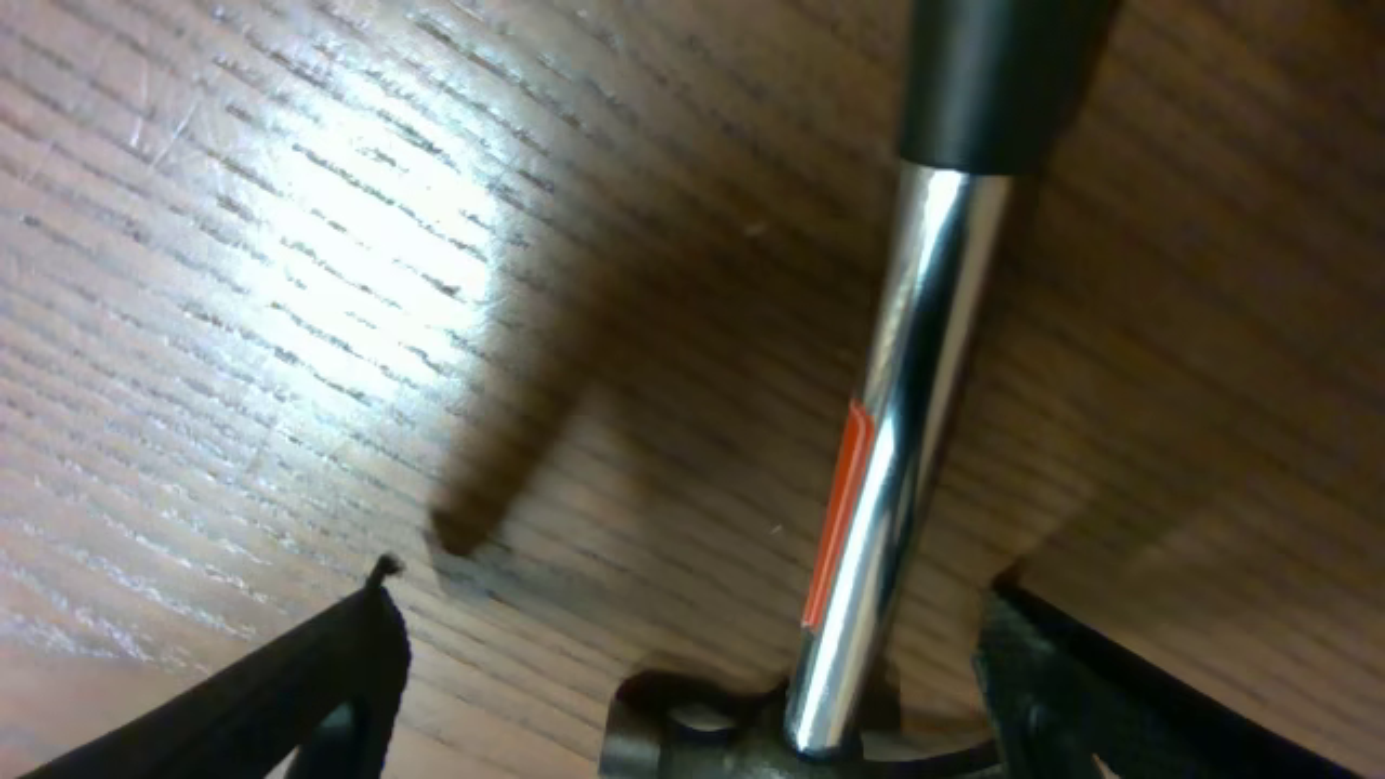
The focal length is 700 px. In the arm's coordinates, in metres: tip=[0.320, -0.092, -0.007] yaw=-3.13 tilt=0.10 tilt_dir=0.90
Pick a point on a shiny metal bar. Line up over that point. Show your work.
Shiny metal bar: pixel (948, 215)
Going straight down, the gripper lands at: (688, 604)
Error right in the picture ≈ 0.024 m
Error up in the picture ≈ 0.060 m
Picture right, in the arm's axes = (cos(yaw), sin(yaw)) = (cos(-3.13), sin(-3.13)) = (-1.000, -0.012)
Picture up, in the arm's axes = (-sin(yaw), cos(yaw)) = (0.012, -1.000)
Move = error right × picture right + error up × picture up = 0.024 × (-1.000, -0.012) + 0.060 × (0.012, -1.000) = (-0.023, -0.060) m
New position = tip + move = (0.320, -0.092) + (-0.023, -0.060) = (0.297, -0.152) m
Length of the move = √((-0.023)² + (-0.060)²) = 0.064 m
Lined up before the move (within 0.02 m)? 0.064 ≥ 0.02, so no
